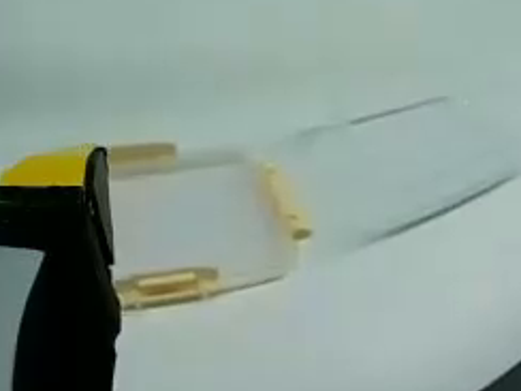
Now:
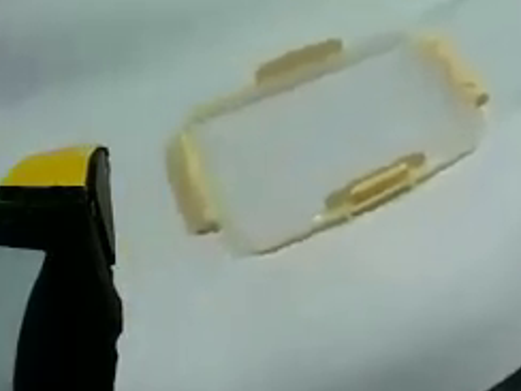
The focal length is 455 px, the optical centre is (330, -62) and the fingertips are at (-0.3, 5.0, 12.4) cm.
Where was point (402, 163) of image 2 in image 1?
[191, 272]
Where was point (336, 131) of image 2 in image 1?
[150, 227]
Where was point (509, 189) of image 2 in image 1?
[314, 320]
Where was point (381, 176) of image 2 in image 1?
[169, 278]
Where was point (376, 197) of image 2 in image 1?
[166, 296]
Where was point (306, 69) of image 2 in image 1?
[136, 164]
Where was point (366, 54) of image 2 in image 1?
[198, 164]
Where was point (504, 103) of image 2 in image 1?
[330, 241]
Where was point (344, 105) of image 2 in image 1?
[165, 206]
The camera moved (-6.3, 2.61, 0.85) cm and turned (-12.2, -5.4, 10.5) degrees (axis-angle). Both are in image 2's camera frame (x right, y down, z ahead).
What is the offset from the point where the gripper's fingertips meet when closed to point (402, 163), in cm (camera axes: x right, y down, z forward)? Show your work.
Same point in image 1: (191, 272)
Lens distortion: too large to triangulate
Depth by eye ≈ 22.1 cm
Right of the camera ≈ 3.9 cm
Down from the camera ≈ 12.1 cm
From the fingertips = (right, down, depth) - fingertips = (3.9, 12.1, 22.1) - (-0.3, 5.0, 12.4) = (4.2, 7.1, 9.7) cm
Would the fingertips close on that exact spot? no
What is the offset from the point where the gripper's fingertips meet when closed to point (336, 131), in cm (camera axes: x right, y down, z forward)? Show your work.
Same point in image 1: (150, 227)
Lens distortion: too large to triangulate
Depth by eye ≈ 26.7 cm
Right of the camera ≈ 0.4 cm
Down from the camera ≈ 12.1 cm
From the fingertips = (right, down, depth) - fingertips = (0.4, 12.1, 26.7) - (-0.3, 5.0, 12.4) = (0.7, 7.1, 14.3) cm
Would the fingertips close on that exact spot? no
